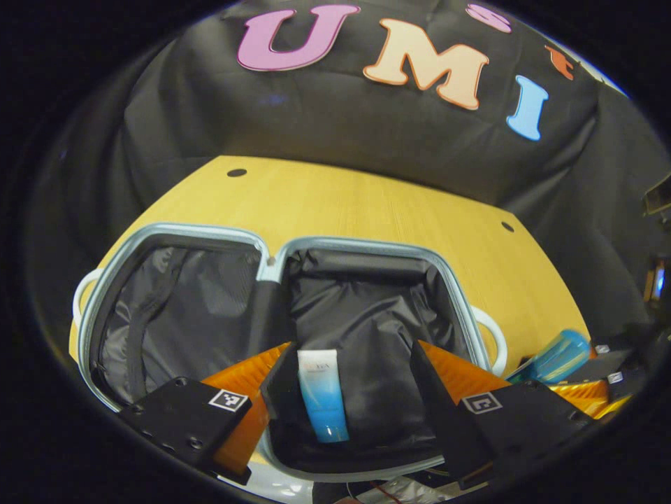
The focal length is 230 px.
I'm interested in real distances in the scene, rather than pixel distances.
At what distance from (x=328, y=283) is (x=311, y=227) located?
15.0 centimetres

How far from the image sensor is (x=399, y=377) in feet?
0.673

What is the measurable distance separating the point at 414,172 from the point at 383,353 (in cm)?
58.4

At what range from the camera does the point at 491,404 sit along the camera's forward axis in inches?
1.87

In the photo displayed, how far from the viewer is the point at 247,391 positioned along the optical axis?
0.076 meters

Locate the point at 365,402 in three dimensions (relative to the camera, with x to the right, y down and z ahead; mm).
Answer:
(26, 175, 180)

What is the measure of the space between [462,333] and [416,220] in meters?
0.334

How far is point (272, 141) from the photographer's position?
0.543m

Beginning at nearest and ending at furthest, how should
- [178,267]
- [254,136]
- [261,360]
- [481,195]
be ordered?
1. [261,360]
2. [178,267]
3. [254,136]
4. [481,195]

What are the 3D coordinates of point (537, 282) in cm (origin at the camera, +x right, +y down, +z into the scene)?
(51.1, 8.6, 39.0)

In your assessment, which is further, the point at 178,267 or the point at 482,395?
the point at 178,267

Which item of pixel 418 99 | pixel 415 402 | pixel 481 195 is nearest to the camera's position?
pixel 415 402

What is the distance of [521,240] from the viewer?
0.529 meters

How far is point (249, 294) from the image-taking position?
221 mm

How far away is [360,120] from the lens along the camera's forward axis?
0.489 metres

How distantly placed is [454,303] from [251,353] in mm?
225

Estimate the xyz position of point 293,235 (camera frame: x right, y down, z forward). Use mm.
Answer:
(-71, -32, 377)

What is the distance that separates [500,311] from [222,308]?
0.431 metres

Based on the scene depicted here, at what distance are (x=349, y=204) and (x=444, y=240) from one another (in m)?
0.226

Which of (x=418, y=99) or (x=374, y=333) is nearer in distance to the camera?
(x=374, y=333)

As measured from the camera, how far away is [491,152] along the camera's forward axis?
0.511m

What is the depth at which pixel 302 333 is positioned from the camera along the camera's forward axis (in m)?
0.235

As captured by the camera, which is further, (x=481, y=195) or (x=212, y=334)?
(x=481, y=195)
